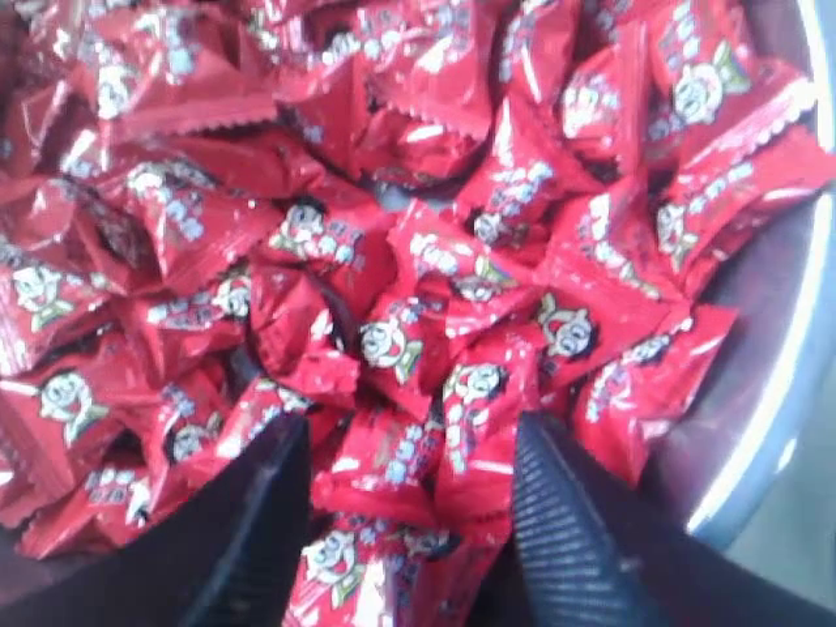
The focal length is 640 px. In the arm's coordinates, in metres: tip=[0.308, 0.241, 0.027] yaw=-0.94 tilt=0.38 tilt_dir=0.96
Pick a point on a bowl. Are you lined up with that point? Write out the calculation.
Bowl: pixel (783, 392)
Spot straight below the gripper: (425, 428)
Error right in the picture ≈ 0.068 m
Error up in the picture ≈ 0.013 m
Picture right, in the arm's axes = (cos(yaw), sin(yaw)) = (cos(-0.94), sin(-0.94)) = (0.590, -0.808)
Picture up, in the arm's axes = (-sin(yaw), cos(yaw)) = (0.808, 0.590)
Move = error right × picture right + error up × picture up = 0.068 × (0.590, -0.808) + 0.013 × (0.808, 0.590) = (0.051, -0.047) m
Goal = tip + move = (0.308, 0.241) + (0.051, -0.047) = (0.359, 0.194) m
Distance to move = √(0.051² + (-0.047)²) = 0.069 m
Lined up (within 0.02 m)? 0.069 ≥ 0.02, so no
